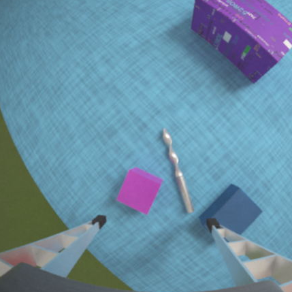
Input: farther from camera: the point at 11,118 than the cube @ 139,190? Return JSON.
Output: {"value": true}
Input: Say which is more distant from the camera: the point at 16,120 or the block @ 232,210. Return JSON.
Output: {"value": "point at 16,120"}
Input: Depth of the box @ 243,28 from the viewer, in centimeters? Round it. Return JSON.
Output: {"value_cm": 13}
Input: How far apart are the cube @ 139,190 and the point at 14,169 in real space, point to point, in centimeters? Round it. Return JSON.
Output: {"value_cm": 143}
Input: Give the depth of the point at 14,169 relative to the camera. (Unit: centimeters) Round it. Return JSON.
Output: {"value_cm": 114}
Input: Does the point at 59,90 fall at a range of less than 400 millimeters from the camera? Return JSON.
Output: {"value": true}
